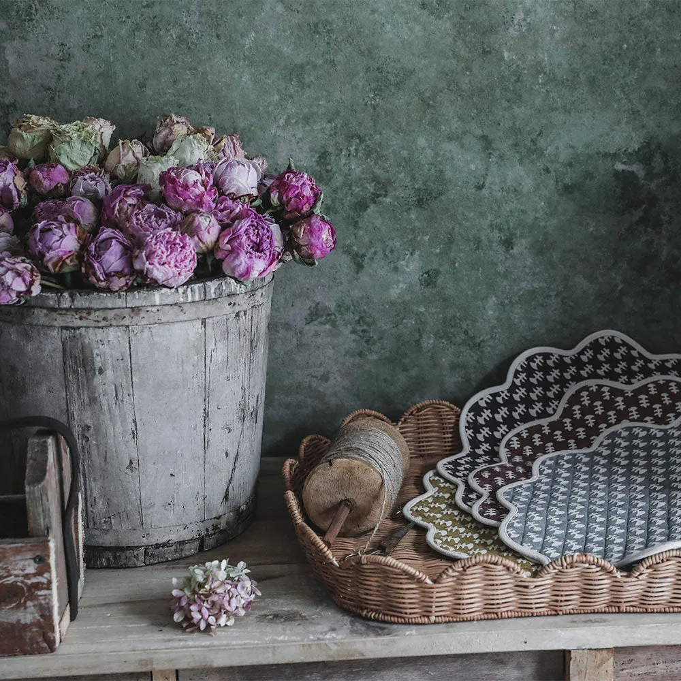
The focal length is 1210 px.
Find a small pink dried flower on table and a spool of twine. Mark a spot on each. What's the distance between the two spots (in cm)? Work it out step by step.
Small pink dried flower on table: at (212, 596), depth ~ 119.2 cm
Spool of twine: at (358, 477), depth ~ 131.1 cm
Gap in the image plane ~ 17.8 cm
Depth gap = 131.1 - 119.2 = 11.9 cm
Total distance = sqrt(gap in the image plane**2 + depth gap**2) = sqrt(17.8**2 + 11.9**2) = 21.4 cm
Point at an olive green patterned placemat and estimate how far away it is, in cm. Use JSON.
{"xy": [457, 525], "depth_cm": 133.7}
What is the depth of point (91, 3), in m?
1.412
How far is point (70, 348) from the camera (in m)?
1.219
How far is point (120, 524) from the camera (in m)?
1.293
